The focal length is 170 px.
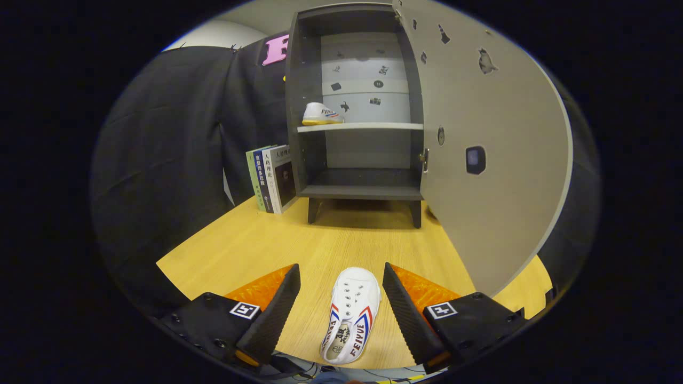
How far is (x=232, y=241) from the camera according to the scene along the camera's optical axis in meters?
0.40

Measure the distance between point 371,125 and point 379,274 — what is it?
37.2 cm

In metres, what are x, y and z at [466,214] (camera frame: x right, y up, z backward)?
(0.165, -0.024, -0.198)

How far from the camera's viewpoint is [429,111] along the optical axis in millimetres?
304

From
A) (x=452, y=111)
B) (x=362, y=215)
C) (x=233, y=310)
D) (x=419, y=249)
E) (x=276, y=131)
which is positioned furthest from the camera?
(x=276, y=131)

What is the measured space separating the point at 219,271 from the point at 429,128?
2.029ft

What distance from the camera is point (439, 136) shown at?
279 millimetres

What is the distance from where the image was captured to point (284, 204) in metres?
0.57

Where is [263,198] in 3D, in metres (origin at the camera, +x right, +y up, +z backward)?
(-0.281, 0.001, -0.550)

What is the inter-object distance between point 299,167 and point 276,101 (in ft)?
1.70

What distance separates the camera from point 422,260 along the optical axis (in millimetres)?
324

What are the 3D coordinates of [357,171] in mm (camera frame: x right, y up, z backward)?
(41, 113, -619)

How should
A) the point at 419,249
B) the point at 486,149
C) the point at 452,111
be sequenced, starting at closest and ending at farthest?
the point at 486,149, the point at 452,111, the point at 419,249

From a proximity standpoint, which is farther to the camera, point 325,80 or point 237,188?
point 237,188

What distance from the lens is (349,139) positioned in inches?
25.48

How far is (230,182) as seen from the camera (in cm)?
84.4

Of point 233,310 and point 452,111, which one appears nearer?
point 233,310

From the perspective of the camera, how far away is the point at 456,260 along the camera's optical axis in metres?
0.30

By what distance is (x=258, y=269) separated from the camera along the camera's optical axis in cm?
31.4

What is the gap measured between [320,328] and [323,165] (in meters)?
0.59

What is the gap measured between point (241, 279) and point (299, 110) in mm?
491

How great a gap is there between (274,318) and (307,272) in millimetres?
258

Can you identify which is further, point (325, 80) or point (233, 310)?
point (325, 80)
